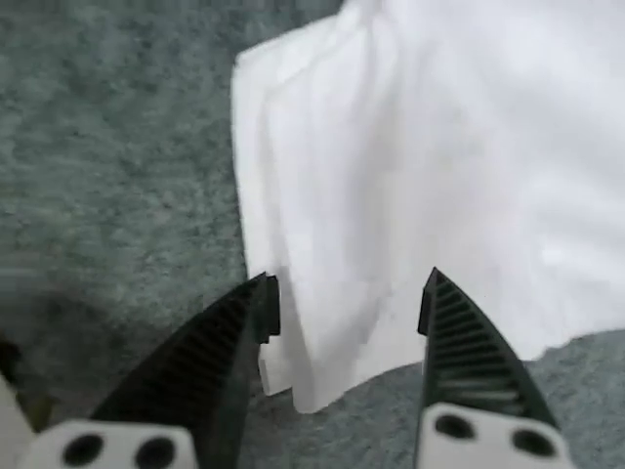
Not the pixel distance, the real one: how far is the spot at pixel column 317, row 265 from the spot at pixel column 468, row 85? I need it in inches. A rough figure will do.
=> 3in
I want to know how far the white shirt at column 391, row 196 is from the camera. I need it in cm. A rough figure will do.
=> 14cm
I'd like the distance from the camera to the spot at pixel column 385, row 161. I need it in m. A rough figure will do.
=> 0.14m
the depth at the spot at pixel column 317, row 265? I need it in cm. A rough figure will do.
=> 14cm
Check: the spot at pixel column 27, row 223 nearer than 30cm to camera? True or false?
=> true
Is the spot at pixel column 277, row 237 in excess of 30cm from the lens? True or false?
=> false
